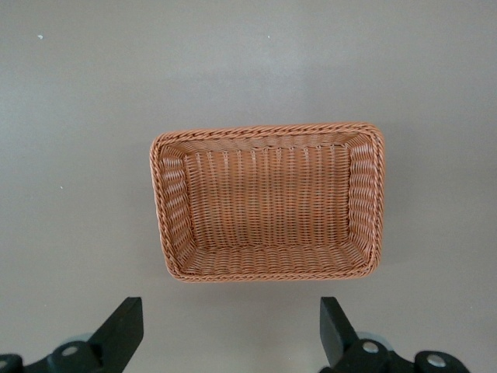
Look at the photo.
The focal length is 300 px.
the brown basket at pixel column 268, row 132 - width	24.1 cm
